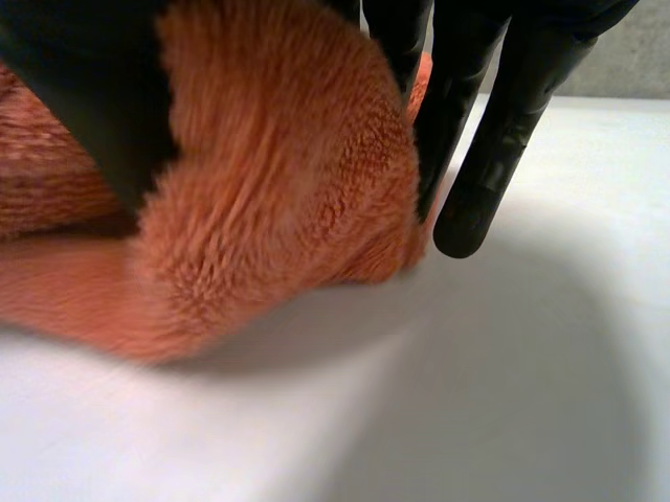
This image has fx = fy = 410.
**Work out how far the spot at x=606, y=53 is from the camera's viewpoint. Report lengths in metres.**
about 0.523 metres

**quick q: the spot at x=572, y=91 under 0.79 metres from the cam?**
yes

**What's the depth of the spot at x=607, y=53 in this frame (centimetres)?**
about 52.3 centimetres

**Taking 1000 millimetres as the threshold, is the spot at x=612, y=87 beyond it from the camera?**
no

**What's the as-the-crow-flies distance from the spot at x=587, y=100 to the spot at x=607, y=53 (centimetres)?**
about 7.0 centimetres

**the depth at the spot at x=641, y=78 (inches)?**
about 20.2 inches

